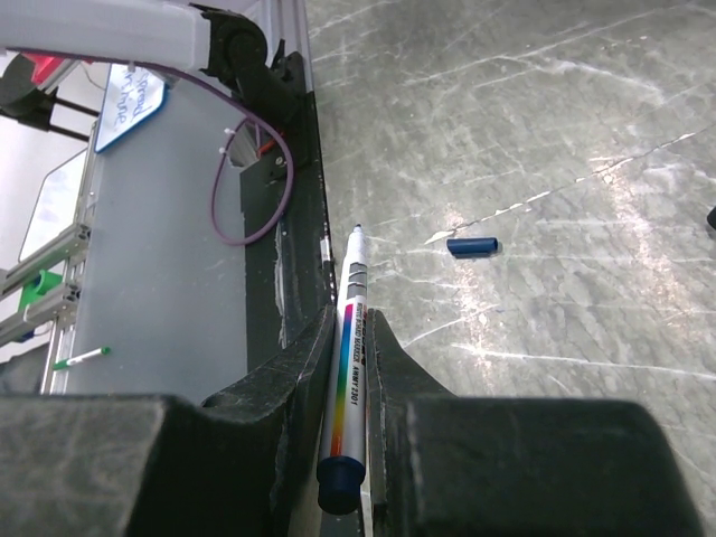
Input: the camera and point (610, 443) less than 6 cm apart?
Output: yes
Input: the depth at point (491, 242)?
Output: 35.8 cm
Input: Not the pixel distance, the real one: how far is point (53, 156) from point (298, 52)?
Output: 160.4 cm
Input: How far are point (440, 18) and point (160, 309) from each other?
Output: 49.9 cm
